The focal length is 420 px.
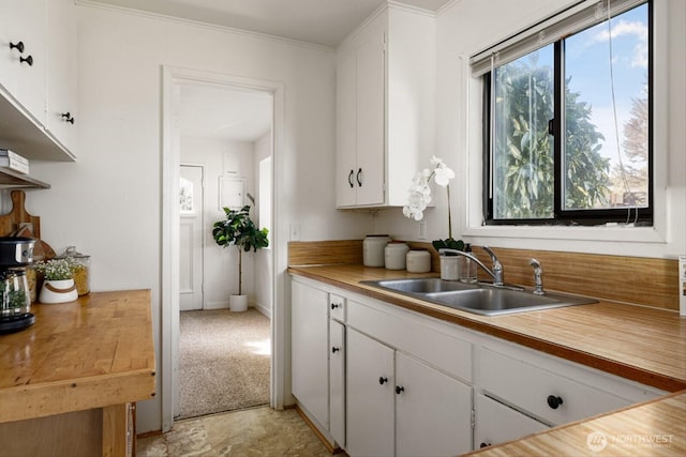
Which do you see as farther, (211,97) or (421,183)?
(211,97)

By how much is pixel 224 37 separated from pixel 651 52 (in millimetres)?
2281

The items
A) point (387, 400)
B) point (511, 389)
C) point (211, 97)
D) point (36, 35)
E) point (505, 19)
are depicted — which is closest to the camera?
point (511, 389)

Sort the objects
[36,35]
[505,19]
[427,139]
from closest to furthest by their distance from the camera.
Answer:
[36,35]
[505,19]
[427,139]

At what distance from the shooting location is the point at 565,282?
1719 mm

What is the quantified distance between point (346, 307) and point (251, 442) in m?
1.01

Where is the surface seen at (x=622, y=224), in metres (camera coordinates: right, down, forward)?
(1.06, -0.02, 1.61)

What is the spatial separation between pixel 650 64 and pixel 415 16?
1319 millimetres

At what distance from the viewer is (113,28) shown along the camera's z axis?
2.44 meters

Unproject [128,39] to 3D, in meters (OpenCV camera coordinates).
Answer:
(-1.25, -1.11, 2.47)

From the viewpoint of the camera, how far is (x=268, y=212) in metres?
5.81

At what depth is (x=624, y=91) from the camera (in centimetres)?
163

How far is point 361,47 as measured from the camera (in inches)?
104

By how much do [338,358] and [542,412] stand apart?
1243mm

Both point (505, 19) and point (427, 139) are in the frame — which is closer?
point (505, 19)

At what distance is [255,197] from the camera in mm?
6191

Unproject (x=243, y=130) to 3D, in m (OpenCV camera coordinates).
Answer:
(-1.27, -1.26, 5.43)

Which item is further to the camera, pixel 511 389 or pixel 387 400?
pixel 387 400

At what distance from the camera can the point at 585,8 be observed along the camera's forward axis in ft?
5.51

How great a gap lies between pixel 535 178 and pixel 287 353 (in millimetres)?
1878

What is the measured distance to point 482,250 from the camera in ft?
6.99

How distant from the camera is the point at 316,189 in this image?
9.71ft

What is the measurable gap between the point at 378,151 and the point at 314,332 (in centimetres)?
111
